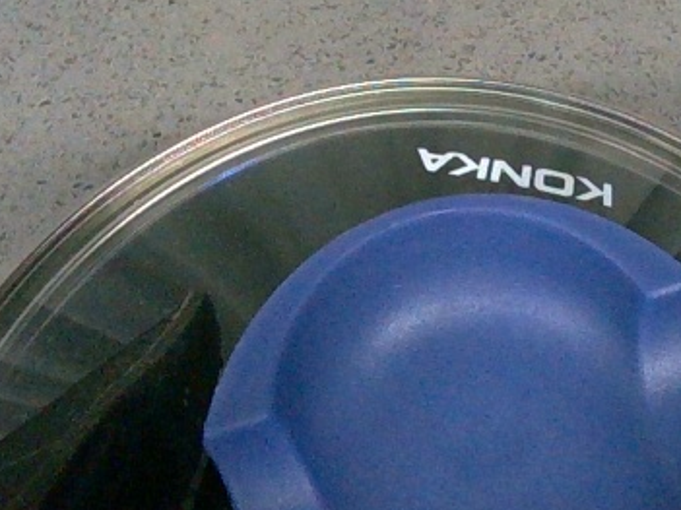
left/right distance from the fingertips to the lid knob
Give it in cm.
0.3 cm left

